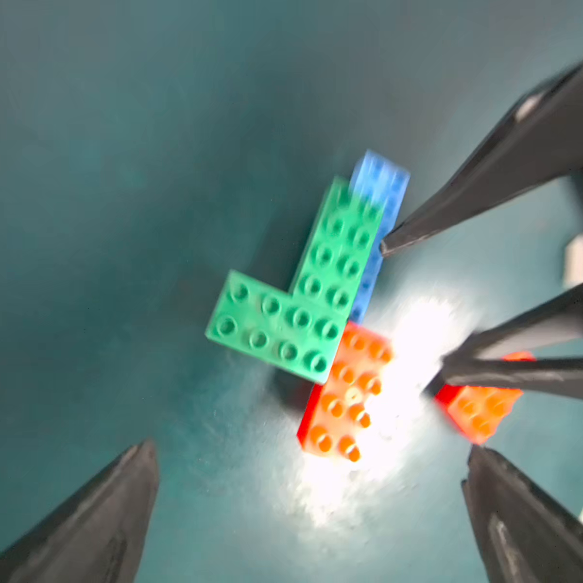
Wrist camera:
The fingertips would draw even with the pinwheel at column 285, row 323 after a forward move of 3.0 inches.
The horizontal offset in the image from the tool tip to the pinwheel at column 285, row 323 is 0.6 inches to the left.
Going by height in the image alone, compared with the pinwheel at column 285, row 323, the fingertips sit lower.
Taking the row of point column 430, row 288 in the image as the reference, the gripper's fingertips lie below it.
